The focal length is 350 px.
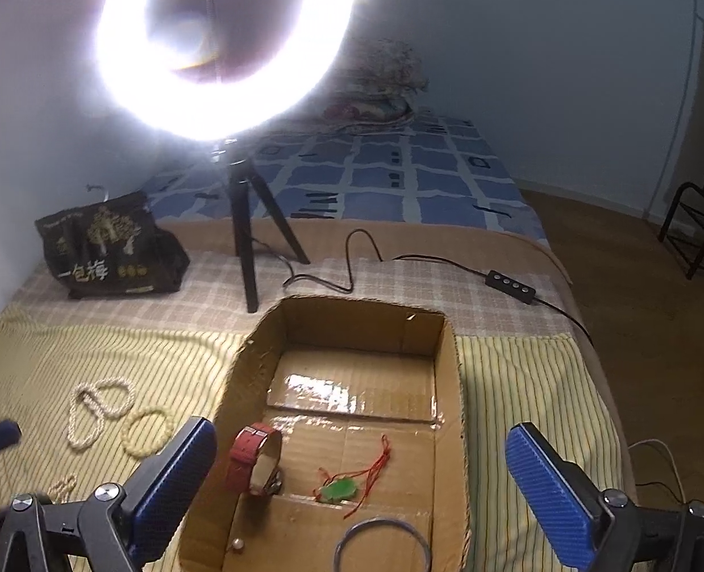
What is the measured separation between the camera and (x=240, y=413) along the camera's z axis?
0.26 metres

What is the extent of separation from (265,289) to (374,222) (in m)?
0.22

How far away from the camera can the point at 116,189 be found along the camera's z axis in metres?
0.76

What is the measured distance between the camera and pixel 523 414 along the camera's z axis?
28.7cm

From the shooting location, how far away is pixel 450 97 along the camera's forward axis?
1.37 m

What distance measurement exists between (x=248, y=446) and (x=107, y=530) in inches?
7.20

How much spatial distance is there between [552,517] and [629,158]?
6.608ft

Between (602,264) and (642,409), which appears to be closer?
(642,409)

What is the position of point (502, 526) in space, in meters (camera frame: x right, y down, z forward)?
(0.121, 0.189, 0.210)

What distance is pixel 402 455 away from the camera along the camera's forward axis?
0.873 feet

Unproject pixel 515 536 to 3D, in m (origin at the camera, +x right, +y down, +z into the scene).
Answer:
(0.131, 0.196, 0.202)

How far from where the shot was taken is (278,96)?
305 mm

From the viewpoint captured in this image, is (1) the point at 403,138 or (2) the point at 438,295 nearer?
(2) the point at 438,295

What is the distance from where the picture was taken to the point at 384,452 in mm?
266

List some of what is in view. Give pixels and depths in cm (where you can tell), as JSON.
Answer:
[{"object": "striped cloth", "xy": [515, 395], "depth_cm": 30.4}, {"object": "red watch", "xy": [256, 458]}]

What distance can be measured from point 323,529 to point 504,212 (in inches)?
25.05

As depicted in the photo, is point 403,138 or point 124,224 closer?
point 124,224

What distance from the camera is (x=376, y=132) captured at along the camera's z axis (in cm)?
105.3
